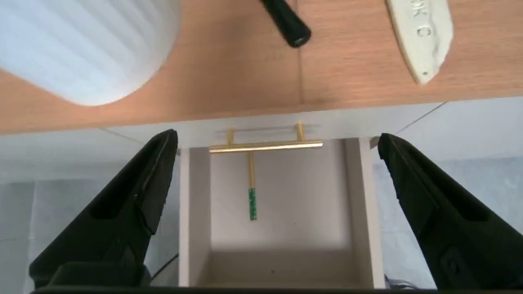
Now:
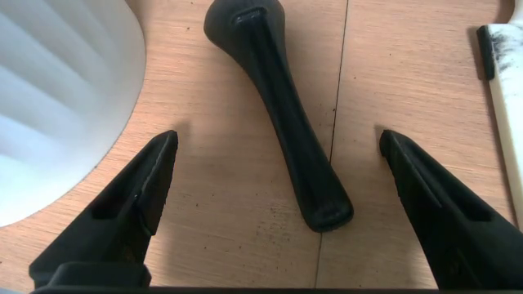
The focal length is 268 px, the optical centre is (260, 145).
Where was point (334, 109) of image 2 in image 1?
out of view
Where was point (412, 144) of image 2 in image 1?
on the gripper
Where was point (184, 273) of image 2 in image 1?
[230, 92]
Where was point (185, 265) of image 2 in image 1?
[229, 88]
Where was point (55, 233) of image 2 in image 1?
[153, 94]
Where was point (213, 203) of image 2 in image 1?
[235, 56]
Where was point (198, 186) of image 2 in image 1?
[224, 50]
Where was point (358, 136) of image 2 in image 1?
out of view
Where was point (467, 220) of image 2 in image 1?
on the gripper
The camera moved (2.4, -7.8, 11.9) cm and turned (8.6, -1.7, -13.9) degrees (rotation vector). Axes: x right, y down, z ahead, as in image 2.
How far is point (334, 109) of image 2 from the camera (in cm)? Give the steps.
Match in image 1: out of view, so can't triangulate
Depth by eye ≈ 14.4 cm
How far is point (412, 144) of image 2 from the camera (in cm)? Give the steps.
Match in image 1: it moves with the camera, so can't triangulate
Depth by eye ≈ 10.7 cm
